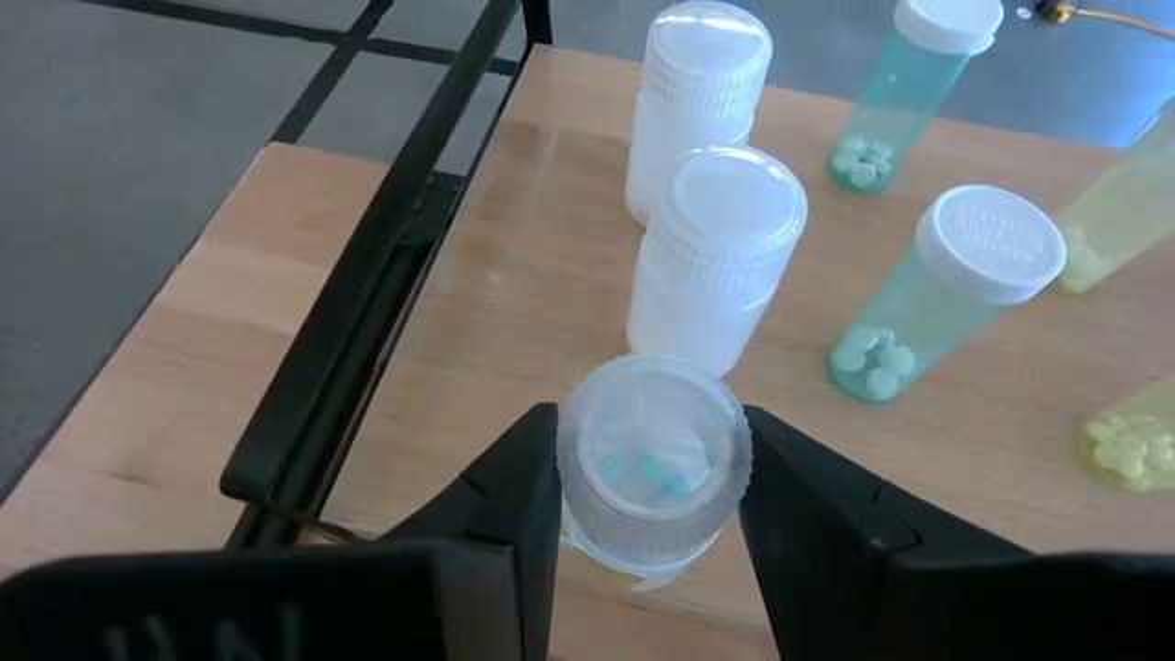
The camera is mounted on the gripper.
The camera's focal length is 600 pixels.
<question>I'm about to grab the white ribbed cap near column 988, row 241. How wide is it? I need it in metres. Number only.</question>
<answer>0.026</answer>
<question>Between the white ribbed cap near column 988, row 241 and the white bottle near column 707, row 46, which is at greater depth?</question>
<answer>white bottle</answer>
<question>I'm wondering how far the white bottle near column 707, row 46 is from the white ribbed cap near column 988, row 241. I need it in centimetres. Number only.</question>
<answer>7.8</answer>
